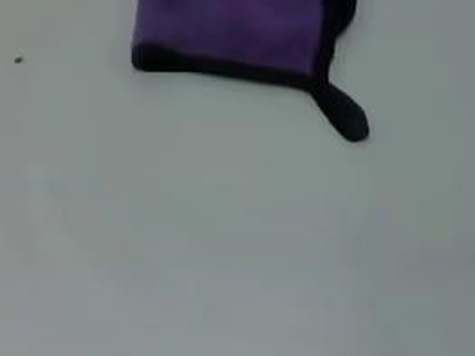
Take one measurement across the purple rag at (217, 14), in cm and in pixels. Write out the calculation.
Physical size ~ 11.3 cm
Edge pixels: (138, 6), (343, 28)
Size in pixels = sqrt((343 - 138)**2 + (28 - 6)**2) = 206 px
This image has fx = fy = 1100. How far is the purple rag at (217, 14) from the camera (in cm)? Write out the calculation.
Distance = focal length * physical size / size in pixels = 1100 * 11.3 / 206 = 60.3 cm
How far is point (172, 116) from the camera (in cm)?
58.1
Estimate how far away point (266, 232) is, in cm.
54.3
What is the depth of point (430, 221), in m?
0.548
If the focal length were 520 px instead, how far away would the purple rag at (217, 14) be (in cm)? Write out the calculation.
Distance = focal length * physical size / size in pixels = 520 * 11.3 / 206 = 28.5 cm
